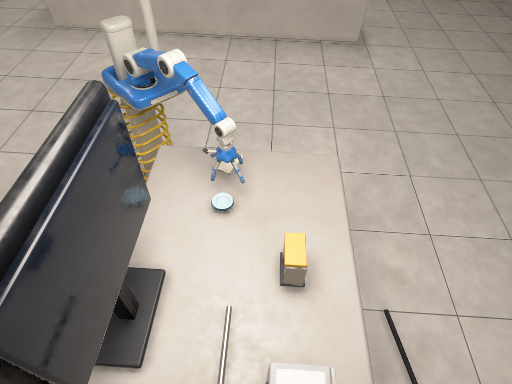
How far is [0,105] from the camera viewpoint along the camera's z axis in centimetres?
334.5

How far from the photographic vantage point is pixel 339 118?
3349 millimetres

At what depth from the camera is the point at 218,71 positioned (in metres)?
3.878

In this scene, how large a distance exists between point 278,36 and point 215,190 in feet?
11.537

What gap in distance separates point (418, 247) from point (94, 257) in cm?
223.1

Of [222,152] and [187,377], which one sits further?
[222,152]

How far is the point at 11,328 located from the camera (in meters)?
0.542

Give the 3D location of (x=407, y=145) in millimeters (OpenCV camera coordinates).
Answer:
(1420, -436, 3105)

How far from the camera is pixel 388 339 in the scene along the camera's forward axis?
1.961 metres

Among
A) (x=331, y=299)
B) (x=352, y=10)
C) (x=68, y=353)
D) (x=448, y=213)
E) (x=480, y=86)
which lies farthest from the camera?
(x=352, y=10)

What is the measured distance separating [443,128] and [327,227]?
8.113 feet

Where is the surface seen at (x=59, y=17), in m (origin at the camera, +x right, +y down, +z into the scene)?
(-2.617, -2.324, 4.412)

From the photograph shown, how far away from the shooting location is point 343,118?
3.351 metres

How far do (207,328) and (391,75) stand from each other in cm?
374.5

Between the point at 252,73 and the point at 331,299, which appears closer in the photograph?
the point at 331,299

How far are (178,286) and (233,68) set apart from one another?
3.201m

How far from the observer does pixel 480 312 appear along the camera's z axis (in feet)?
6.830

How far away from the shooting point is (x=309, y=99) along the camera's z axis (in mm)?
3553

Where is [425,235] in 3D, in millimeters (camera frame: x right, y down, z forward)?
(1253, 322, 2450)

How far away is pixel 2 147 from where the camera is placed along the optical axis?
294.7cm

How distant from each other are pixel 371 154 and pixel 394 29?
279.8cm

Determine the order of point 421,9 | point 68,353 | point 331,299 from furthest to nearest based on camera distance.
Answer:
point 421,9 → point 331,299 → point 68,353

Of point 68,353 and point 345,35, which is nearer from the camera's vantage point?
point 68,353
